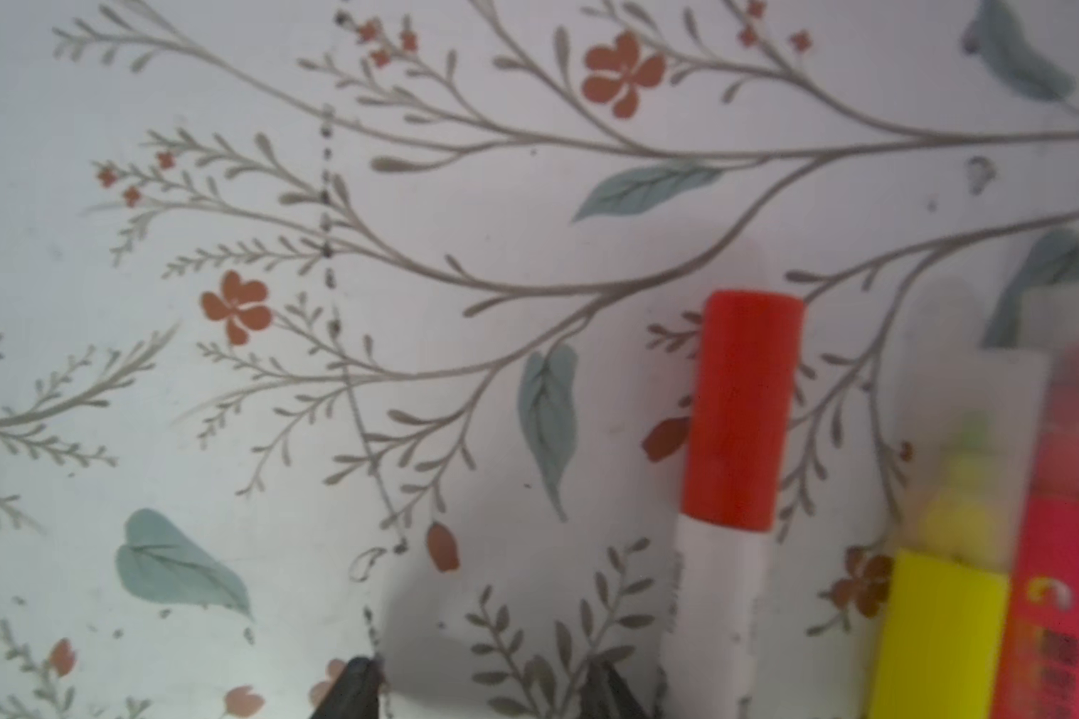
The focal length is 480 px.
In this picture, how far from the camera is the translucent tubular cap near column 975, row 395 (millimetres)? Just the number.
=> 92
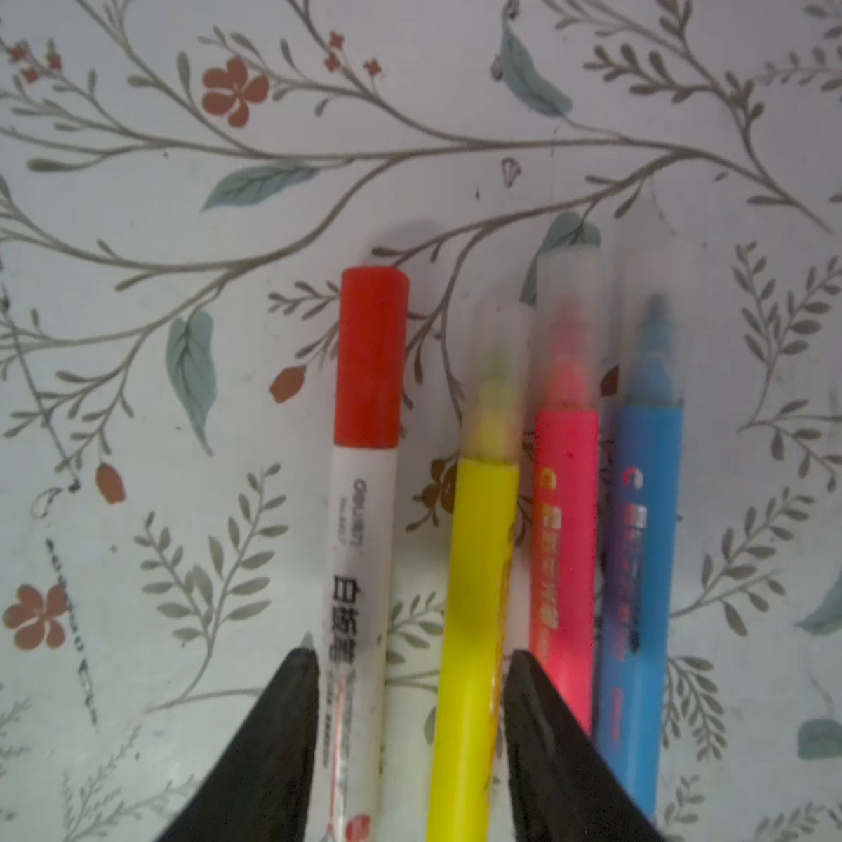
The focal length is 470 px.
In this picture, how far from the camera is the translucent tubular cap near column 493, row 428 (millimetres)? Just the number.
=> 110
